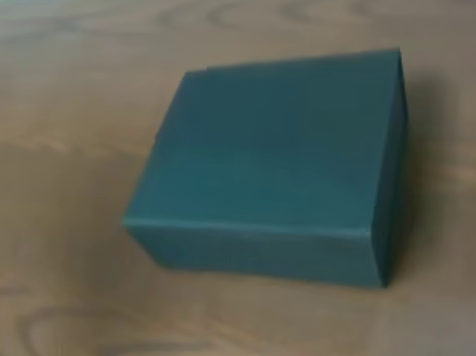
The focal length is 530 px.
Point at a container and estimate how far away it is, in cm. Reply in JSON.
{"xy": [279, 166], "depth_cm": 39.8}
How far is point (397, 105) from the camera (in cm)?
40.7
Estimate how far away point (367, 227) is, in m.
0.34
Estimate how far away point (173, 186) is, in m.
0.43
